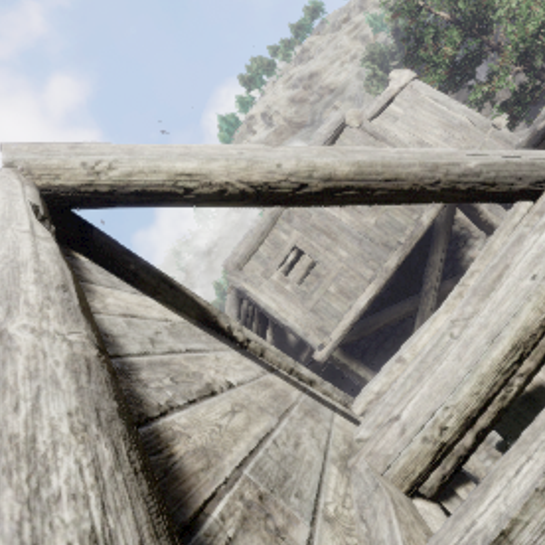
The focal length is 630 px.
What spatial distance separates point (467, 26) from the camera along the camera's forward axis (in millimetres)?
19033

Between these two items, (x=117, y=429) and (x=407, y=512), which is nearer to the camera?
(x=117, y=429)

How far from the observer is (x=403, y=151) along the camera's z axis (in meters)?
5.30

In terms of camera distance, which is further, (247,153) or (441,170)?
(441,170)

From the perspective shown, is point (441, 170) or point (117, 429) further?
point (441, 170)

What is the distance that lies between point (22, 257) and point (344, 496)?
2.00 metres

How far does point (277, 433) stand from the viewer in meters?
3.43

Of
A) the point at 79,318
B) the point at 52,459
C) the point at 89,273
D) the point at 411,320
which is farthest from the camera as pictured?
the point at 411,320

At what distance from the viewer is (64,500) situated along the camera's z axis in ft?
2.51

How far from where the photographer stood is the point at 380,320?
48.9ft

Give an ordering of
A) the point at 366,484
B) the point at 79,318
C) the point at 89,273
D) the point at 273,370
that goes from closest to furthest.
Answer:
the point at 79,318 < the point at 366,484 < the point at 89,273 < the point at 273,370

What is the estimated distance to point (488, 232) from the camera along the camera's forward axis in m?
15.2

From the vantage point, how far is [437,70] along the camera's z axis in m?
19.9

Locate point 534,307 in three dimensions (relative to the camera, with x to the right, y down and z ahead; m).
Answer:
(1.56, 0.22, 3.83)

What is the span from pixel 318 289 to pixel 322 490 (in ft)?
38.2

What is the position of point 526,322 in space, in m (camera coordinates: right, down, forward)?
(1.52, 0.32, 3.82)

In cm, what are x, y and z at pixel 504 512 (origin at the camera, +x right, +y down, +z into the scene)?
(60, 63, 159)

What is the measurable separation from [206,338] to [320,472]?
78.4 inches

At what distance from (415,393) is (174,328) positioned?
169cm

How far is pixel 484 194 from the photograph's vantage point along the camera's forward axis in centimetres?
555

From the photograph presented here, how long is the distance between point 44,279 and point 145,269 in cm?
343

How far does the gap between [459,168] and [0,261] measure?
14.0 ft

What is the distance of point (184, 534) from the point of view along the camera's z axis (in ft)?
4.98
